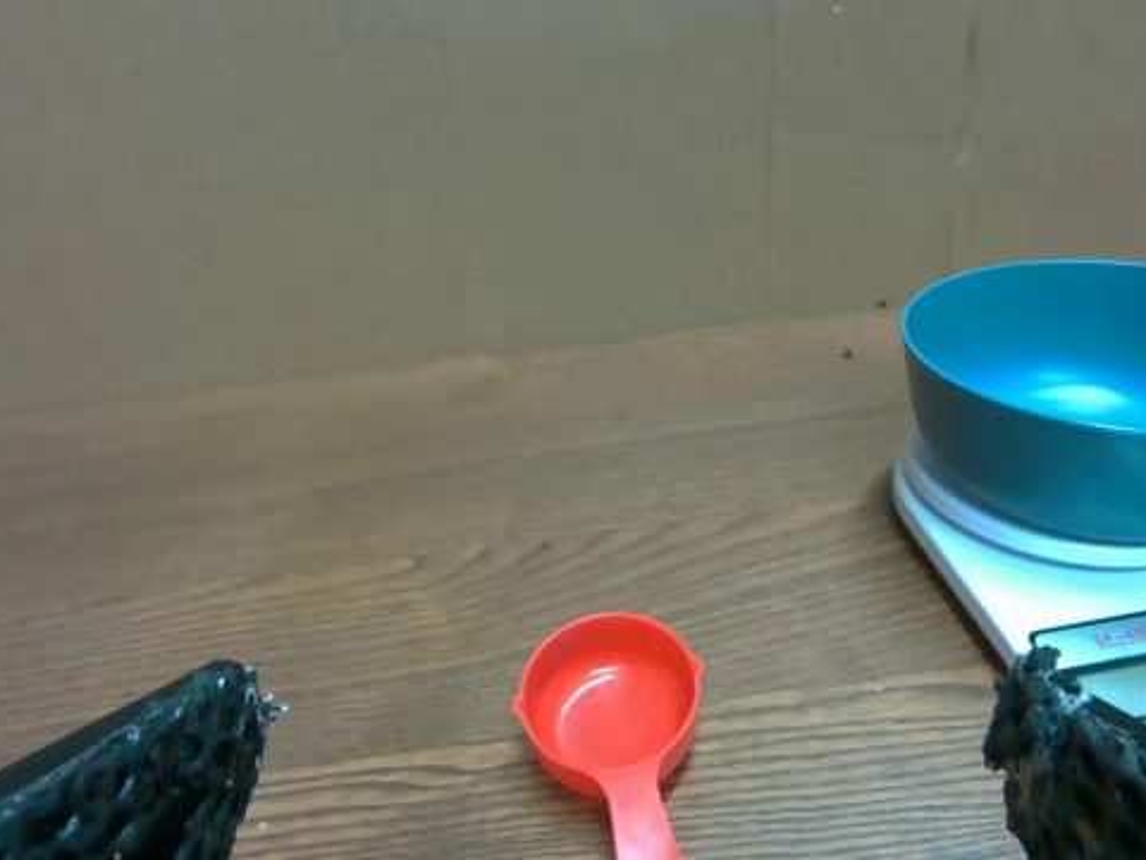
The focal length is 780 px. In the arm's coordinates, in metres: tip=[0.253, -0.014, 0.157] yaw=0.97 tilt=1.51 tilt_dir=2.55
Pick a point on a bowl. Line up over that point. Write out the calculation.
Bowl: pixel (1140, 392)
Going straight down, the gripper lands: below the image
Gap right in the image ≈ 0.235 m
Gap up in the image ≈ 0.270 m
Image right, in the arm's axes = (cos(yaw), sin(yaw)) = (cos(0.97), sin(0.97)) = (0.565, 0.825)
Image up, in the arm's axes = (-sin(yaw), cos(yaw)) = (-0.825, 0.565)
Move = gap right · image right + gap up · image up = 0.235 · (0.565, 0.825) + 0.270 · (-0.825, 0.565) = (-0.090, 0.346) m
Target = tip + move = (0.253, -0.014) + (-0.090, 0.346) = (0.163, 0.332) m
Distance to move = √((-0.090)² + 0.346²) = 0.358 m
Already lined up (within 0.02 m)? 0.358 ≥ 0.02, so no
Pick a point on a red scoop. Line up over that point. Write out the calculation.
Red scoop: pixel (607, 701)
Going straight down, the gripper lands: below the image
Gap right in the image ≈ -0.024 m
Gap up in the image ≈ 0.140 m
Image right, in the arm's axes = (cos(yaw), sin(yaw)) = (cos(0.97), sin(0.97)) = (0.565, 0.825)
Image up, in the arm's axes = (-sin(yaw), cos(yaw)) = (-0.825, 0.565)
Move = gap right · image right + gap up · image up = -0.024 · (0.565, 0.825) + 0.140 · (-0.825, 0.565) = (-0.129, 0.059) m
Target = tip + move = (0.253, -0.014) + (-0.129, 0.059) = (0.124, 0.045) m
Distance to move = √((-0.129)² + 0.059²) = 0.142 m
Already lined up (within 0.02 m)? 0.142 ≥ 0.02, so no
